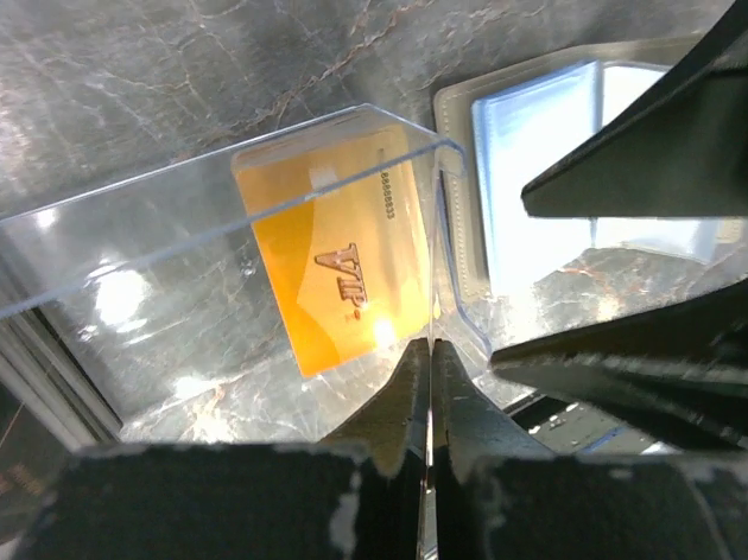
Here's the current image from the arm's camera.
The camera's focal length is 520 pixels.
required lateral move for the orange credit card at (340, 243) ... Left.
distance camera to the orange credit card at (340, 243) ... 7.2 inches.
